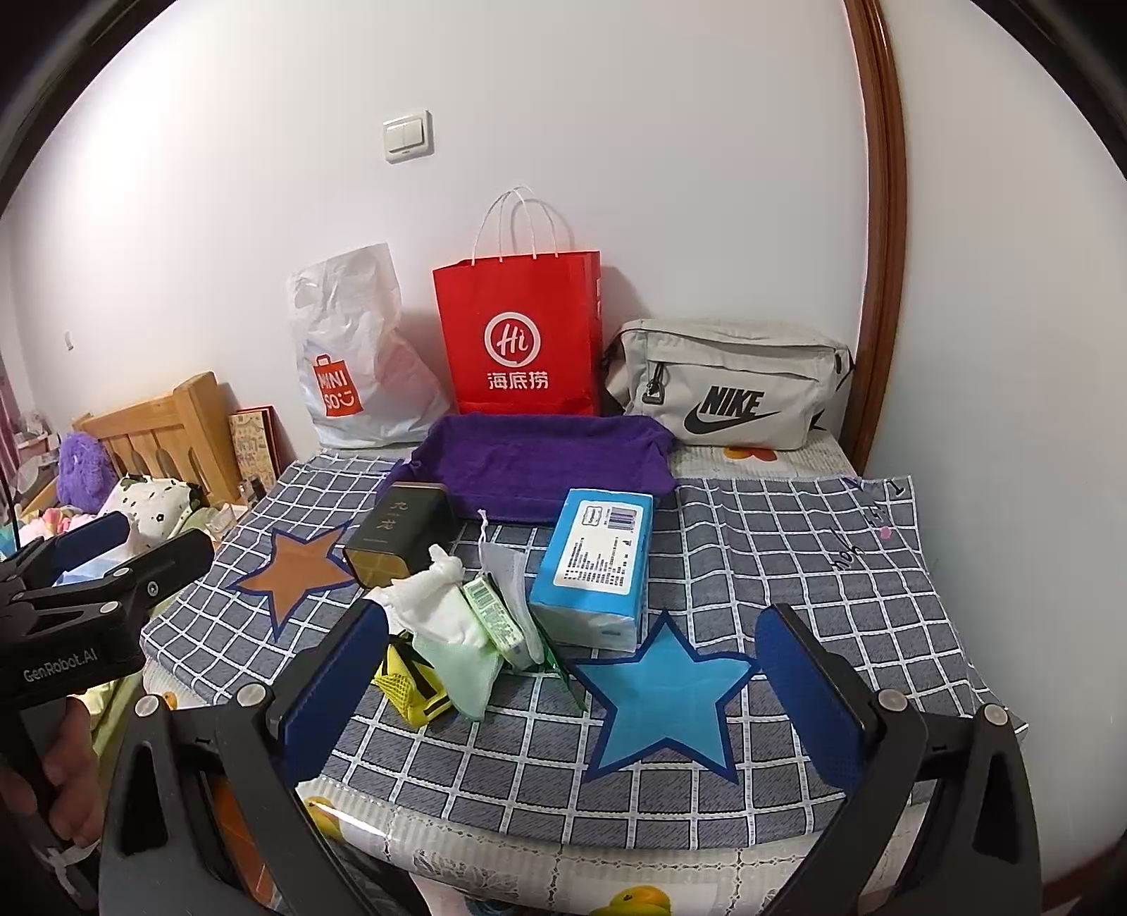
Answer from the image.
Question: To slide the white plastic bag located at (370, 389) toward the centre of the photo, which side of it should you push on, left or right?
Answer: Left.

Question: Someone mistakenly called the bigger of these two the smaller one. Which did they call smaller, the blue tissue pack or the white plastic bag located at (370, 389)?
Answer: The white plastic bag.

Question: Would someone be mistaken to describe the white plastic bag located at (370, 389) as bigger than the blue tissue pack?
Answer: No.

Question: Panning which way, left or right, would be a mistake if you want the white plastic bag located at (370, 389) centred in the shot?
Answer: Right.

